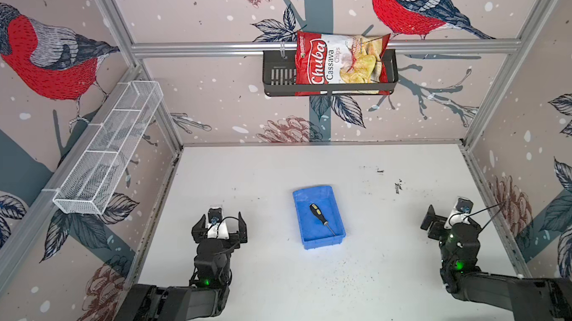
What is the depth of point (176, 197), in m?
1.092
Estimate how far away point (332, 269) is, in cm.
90.6
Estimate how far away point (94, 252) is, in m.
0.805
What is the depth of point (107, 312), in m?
0.849
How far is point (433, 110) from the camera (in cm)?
116.2
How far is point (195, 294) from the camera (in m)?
0.565
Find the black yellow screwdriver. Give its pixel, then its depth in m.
(313, 207), 1.010 m
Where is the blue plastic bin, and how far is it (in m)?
(315, 234), 0.983 m
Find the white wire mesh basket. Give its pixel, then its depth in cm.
(91, 183), 71.6 cm
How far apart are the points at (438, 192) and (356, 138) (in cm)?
37.8
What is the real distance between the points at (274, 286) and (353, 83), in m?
0.636
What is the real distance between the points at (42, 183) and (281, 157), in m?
0.766
